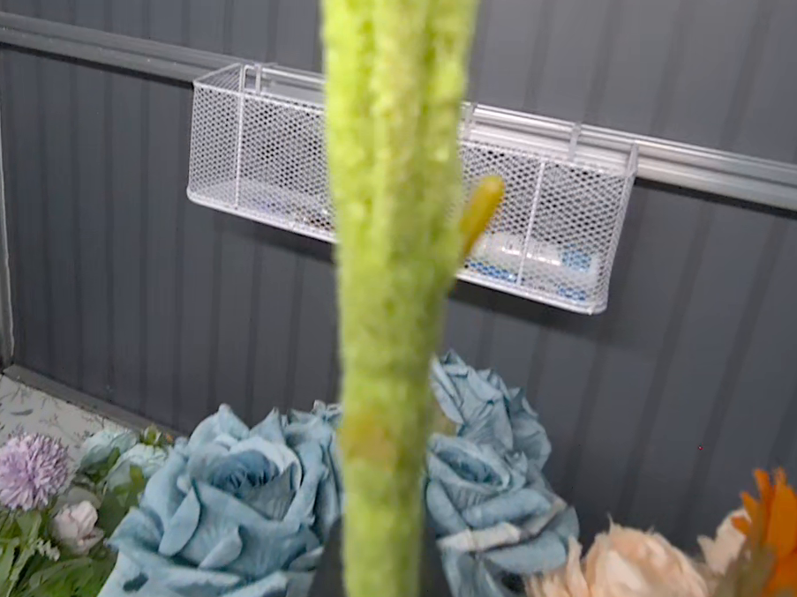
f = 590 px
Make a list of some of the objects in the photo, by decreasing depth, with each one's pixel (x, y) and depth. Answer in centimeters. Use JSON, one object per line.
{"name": "blue artificial rose", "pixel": [124, 450], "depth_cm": 69.0}
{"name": "white mesh basket", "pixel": [258, 152], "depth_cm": 57.3}

